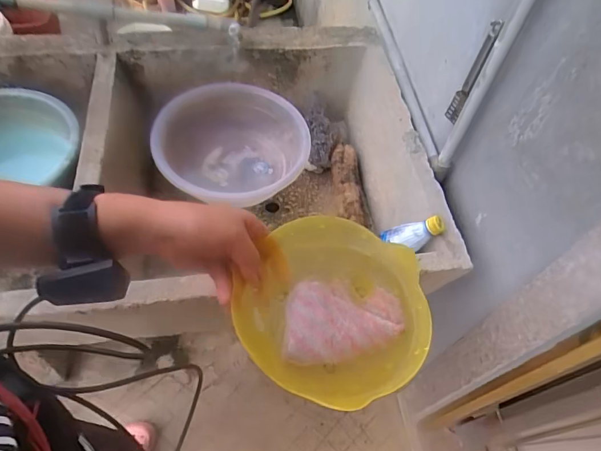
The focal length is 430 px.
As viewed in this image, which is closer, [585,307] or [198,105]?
[585,307]

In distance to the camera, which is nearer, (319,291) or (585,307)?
(319,291)

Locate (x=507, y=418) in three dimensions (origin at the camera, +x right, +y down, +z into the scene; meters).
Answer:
(0.488, 0.454, 1.022)

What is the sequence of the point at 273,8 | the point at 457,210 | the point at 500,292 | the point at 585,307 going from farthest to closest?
the point at 273,8 > the point at 457,210 > the point at 500,292 > the point at 585,307

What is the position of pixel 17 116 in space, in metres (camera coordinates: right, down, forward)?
(-0.634, -0.245, 0.975)

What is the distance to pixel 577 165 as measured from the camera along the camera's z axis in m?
0.565

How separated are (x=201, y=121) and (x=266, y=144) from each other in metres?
0.190

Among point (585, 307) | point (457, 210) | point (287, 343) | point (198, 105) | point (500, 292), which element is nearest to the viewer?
point (287, 343)

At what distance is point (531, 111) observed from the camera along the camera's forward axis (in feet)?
2.079

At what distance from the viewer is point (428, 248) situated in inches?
29.63

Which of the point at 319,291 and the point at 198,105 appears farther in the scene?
the point at 198,105

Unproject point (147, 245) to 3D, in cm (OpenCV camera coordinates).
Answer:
(-13.8, 1.8, 39.3)

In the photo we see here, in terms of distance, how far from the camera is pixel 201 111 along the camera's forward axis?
116.1cm

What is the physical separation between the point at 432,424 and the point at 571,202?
2.236 feet

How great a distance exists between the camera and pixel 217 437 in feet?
4.070

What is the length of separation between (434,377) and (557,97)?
711 millimetres

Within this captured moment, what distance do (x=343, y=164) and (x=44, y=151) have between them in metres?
0.677

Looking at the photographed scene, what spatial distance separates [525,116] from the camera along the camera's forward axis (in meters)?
0.647

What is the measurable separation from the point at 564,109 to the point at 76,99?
0.920 metres

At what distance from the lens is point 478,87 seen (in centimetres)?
72.5

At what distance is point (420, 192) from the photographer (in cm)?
82.8

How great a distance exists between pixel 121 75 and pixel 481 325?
0.941m

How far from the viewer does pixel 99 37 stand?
3.146 feet
